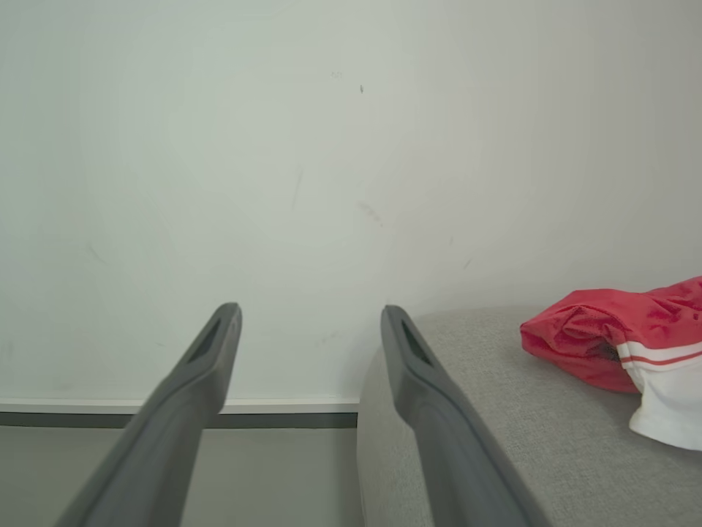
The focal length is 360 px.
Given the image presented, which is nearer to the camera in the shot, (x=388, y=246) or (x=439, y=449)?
(x=439, y=449)

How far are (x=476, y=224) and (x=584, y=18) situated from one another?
0.28m

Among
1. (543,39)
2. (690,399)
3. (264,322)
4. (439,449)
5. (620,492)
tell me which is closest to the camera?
(439,449)

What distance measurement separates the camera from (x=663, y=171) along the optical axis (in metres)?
0.56

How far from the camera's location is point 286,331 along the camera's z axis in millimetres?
606

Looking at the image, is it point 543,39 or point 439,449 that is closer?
point 439,449

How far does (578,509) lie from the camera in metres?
0.22

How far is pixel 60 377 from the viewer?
59.6 centimetres

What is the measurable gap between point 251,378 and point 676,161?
76.2 centimetres

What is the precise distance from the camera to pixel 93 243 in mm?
513

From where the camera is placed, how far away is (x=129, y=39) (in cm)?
42.8

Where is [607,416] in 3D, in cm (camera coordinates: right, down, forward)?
(19.8, 11.8, 27.9)

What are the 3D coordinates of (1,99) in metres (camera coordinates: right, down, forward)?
(-0.465, -0.221, 0.429)

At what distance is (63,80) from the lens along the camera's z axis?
1.421 feet

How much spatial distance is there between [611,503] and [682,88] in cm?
57.1

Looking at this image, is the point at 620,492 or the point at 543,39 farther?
the point at 543,39

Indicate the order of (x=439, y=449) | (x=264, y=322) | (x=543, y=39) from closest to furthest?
(x=439, y=449), (x=543, y=39), (x=264, y=322)

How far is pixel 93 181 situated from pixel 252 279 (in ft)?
0.87

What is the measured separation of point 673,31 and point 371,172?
1.406ft

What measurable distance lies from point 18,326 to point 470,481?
30.62 inches

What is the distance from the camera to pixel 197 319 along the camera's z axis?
57.9cm

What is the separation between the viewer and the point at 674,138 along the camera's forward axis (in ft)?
1.79

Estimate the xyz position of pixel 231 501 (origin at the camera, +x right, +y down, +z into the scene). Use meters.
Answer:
(-0.196, 0.389, 0.536)
